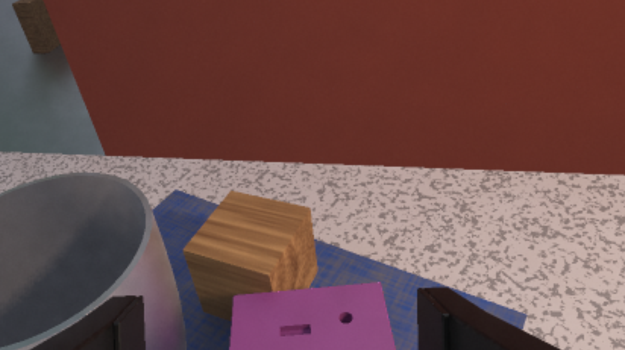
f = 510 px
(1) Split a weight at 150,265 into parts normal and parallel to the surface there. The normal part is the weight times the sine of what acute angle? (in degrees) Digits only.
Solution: 0
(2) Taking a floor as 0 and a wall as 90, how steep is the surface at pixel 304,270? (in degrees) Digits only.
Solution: 90
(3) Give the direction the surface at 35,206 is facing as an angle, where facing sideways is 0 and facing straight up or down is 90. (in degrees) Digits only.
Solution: 0
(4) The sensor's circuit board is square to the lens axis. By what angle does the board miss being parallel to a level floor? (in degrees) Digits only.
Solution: 53
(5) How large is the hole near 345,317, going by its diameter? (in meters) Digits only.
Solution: 0.006
